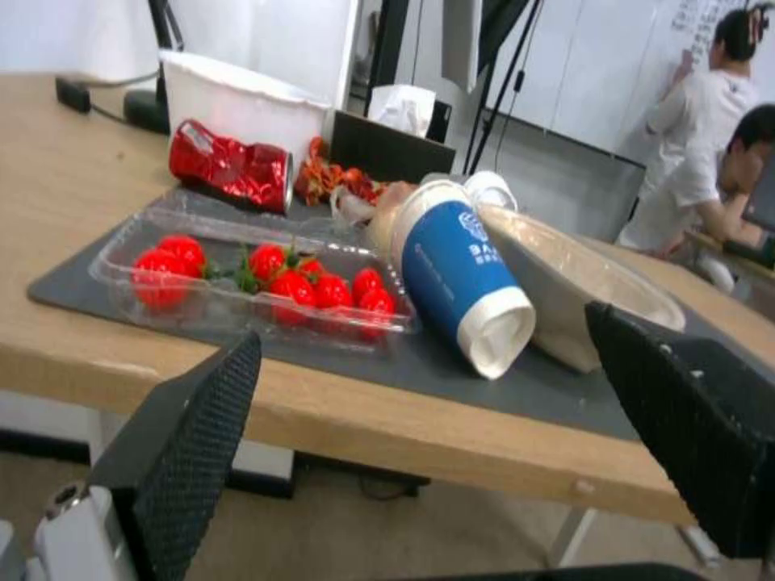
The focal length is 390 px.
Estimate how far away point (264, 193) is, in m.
0.409
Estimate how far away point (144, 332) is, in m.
0.226
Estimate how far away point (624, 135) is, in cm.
262.9
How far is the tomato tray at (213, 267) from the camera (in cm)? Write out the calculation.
Actual size ≈ 19.4 cm
Edge pixels: (98, 255), (403, 288)
Size in the image = sqrt((403 - 98)^2 + (288 - 255)^2) = 307 px
Distance = focal length * actual size / size in the image = 390 * 19.4 / 307 = 24.6 cm
